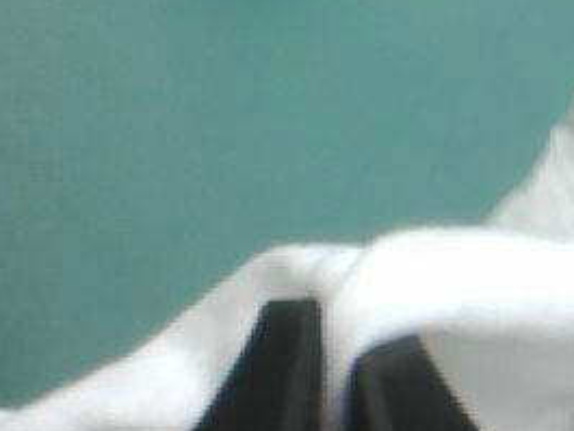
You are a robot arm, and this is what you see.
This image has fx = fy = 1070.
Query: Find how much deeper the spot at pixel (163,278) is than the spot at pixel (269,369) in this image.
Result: 16.0 inches
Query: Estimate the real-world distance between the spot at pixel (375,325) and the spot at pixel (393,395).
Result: 0.6 inches
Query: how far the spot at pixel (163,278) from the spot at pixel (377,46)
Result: 7.3 inches
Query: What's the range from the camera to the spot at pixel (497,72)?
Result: 23.2 inches
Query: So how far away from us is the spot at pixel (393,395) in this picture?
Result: 3.8 inches
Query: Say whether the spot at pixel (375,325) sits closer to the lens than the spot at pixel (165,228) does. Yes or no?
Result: yes
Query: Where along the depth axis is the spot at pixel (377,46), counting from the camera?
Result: 23.3 inches
